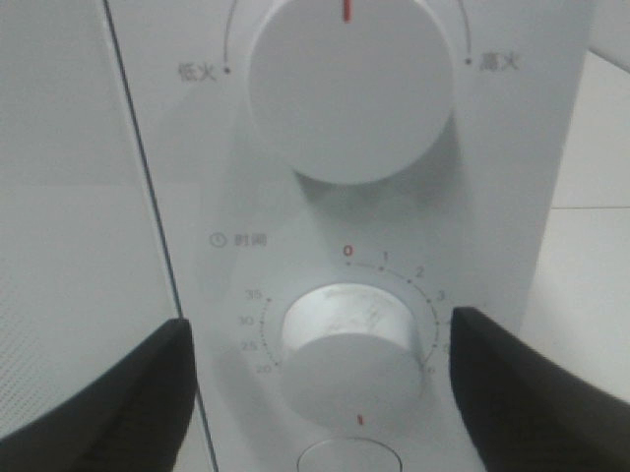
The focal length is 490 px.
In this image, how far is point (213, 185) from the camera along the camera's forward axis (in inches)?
4.47

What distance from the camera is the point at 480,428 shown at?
0.341ft

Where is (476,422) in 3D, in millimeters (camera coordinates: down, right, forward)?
(44, 34, 106)

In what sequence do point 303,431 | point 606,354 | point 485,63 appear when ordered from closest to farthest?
point 485,63
point 303,431
point 606,354

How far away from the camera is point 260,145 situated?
10.8cm

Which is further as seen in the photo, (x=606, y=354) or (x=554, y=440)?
(x=606, y=354)

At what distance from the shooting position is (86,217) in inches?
4.73

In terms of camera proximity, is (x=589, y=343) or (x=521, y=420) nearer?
(x=521, y=420)

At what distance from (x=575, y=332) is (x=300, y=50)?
0.268 meters

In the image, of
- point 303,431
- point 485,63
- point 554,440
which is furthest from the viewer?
point 303,431

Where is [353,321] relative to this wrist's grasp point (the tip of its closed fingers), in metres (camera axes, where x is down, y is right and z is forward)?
(-0.015, 0.004, 0.001)

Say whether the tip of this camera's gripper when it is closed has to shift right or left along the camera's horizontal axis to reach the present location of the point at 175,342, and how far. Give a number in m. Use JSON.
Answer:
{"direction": "left", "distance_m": 0.034}

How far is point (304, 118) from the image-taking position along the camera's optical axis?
0.089 meters

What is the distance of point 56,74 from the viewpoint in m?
0.102

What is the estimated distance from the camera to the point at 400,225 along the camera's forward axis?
0.383 feet

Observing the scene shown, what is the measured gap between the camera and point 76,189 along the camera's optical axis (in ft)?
0.381

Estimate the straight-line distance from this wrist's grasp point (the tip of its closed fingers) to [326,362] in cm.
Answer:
0.6

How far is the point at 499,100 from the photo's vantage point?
0.101 m

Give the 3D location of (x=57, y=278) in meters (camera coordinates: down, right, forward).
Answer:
(0.016, -0.067, 0.130)

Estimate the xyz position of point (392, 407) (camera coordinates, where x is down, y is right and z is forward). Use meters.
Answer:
(0.048, 0.019, 0.125)

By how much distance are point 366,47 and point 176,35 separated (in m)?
0.040

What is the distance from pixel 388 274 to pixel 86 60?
0.083 meters

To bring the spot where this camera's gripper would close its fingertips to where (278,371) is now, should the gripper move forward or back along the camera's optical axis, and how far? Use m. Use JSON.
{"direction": "forward", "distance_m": 0.028}

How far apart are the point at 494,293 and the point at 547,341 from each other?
180 millimetres

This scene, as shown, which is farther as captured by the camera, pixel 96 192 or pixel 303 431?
pixel 303 431

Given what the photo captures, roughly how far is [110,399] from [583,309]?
0.296 m

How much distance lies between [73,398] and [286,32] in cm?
7.0
